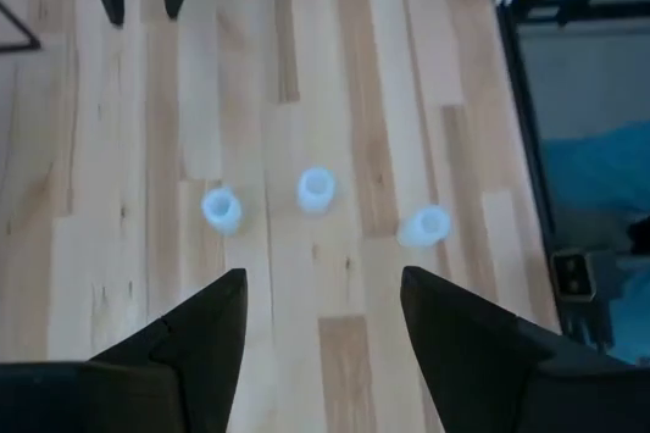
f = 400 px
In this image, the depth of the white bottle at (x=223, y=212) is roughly 35 centimeters.
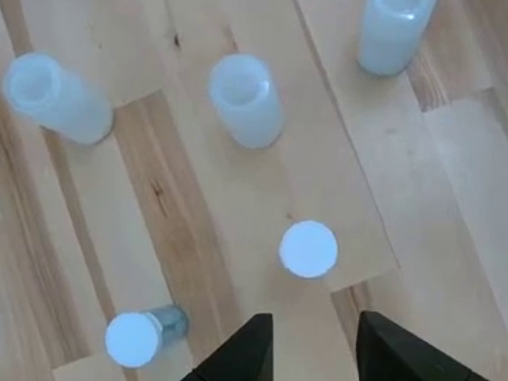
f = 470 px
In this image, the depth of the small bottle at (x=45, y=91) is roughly 23 centimeters.
